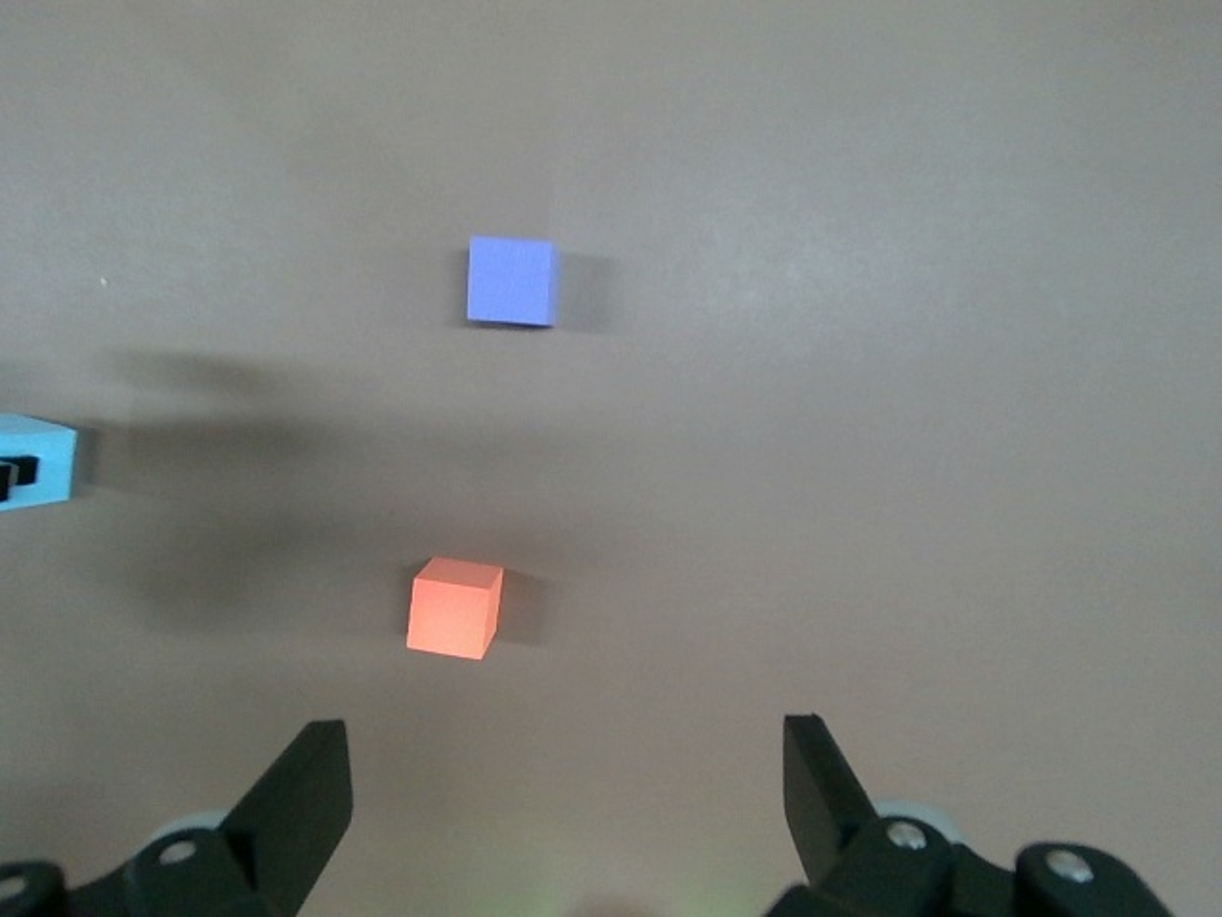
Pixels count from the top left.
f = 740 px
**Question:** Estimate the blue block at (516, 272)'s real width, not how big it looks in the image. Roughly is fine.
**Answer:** approximately 6cm

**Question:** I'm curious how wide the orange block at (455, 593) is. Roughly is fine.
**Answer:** approximately 7cm

